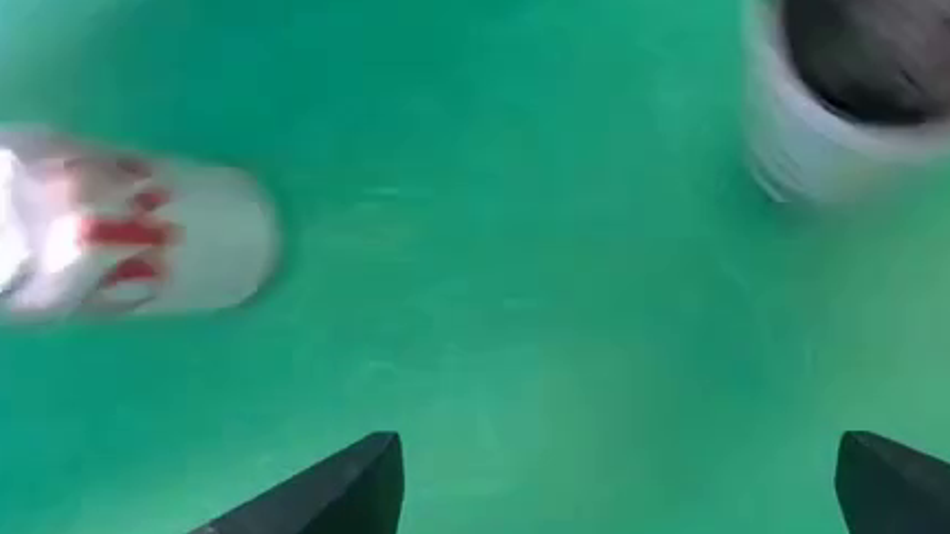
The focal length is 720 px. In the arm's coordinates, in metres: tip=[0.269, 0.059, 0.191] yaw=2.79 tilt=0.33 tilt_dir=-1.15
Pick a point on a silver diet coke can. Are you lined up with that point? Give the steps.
Silver diet coke can: at (42, 227)
Where the gripper would land: (702, 336)
Gap right in the picture ≈ -0.200 m
Gap up in the picture ≈ 0.043 m
Picture right, in the arm's axes = (cos(yaw), sin(yaw)) = (cos(2.79), sin(2.79)) = (-0.939, 0.344)
Picture up, in the arm's axes = (-sin(yaw), cos(yaw)) = (-0.344, -0.939)
Move = gap right × picture right + gap up × picture up = -0.200 × (-0.939, 0.344) + 0.043 × (-0.344, -0.939) = (0.173, -0.109) m
Goal = tip + move = (0.269, 0.059) + (0.173, -0.109) = (0.442, -0.050) m
Length of the move = √(0.173² + (-0.109)²) = 0.204 m
Lined up (within 0.02 m)? 0.204 ≥ 0.02, so no
